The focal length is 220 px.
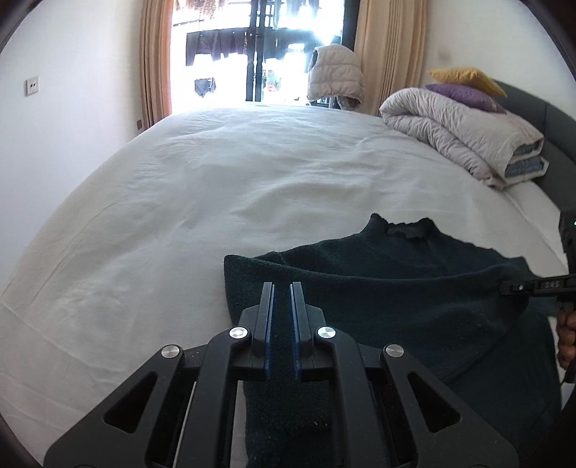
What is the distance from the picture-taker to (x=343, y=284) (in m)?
0.20

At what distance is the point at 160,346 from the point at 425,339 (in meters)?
0.23

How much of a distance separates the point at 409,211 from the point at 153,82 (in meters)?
2.27

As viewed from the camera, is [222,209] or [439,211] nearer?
[222,209]

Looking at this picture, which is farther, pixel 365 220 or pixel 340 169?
pixel 340 169

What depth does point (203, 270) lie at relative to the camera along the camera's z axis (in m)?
0.21

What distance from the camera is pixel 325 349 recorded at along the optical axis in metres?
0.07

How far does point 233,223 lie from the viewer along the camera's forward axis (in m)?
0.28

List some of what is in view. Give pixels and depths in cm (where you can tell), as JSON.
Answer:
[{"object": "purple pillow", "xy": [464, 95]}, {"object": "folded grey duvet", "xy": [461, 133]}, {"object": "pale puffer vest", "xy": [334, 72], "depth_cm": 157.2}, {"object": "yellow pillow", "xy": [467, 77]}]

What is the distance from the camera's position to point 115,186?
327 millimetres

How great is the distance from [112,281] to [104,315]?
4.4 centimetres

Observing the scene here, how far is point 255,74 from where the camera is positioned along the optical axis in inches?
73.36

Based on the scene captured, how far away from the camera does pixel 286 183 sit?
0.38 m

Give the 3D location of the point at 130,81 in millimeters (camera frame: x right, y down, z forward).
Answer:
(-1345, -1347, 1293)

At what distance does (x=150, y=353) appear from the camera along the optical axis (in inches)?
5.42

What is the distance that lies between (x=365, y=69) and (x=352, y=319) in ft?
7.89

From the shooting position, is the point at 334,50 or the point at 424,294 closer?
the point at 424,294

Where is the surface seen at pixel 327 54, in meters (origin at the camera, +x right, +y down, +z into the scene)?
(0.408, -1.571, 1.473)
